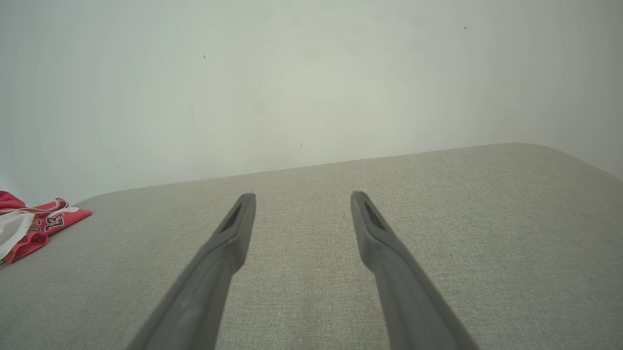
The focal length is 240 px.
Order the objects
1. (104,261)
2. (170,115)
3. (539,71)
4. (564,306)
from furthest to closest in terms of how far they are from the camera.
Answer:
(170,115) > (539,71) > (104,261) > (564,306)

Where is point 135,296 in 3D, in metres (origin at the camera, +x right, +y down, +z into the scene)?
(-0.194, 0.112, 0.248)

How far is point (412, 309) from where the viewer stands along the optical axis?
0.200 ft

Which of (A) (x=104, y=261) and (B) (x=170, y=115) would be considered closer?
(A) (x=104, y=261)

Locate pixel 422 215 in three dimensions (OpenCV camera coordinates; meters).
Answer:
(0.126, 0.026, 0.275)

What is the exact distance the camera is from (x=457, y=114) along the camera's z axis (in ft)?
1.807

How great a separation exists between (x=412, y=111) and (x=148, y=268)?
1.936ft

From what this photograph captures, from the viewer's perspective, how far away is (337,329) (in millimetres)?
187

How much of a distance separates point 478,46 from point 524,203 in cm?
40.1

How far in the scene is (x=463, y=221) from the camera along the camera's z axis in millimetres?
257

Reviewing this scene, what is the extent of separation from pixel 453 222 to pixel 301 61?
470 mm

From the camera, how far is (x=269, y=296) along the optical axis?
0.726 ft

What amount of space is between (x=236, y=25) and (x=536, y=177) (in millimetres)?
624

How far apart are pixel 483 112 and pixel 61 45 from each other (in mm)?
1075

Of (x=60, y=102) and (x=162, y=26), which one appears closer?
(x=162, y=26)

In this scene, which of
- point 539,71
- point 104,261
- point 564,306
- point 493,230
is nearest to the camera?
point 564,306

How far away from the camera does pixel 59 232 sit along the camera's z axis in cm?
41.1

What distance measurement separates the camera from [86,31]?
0.551 meters

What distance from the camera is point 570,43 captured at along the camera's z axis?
45.4 centimetres

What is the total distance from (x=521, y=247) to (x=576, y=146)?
57.3 centimetres

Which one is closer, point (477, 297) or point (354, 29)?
point (477, 297)

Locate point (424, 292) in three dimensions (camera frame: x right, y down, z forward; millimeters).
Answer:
(30, 27, 63)

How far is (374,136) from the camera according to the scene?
597mm
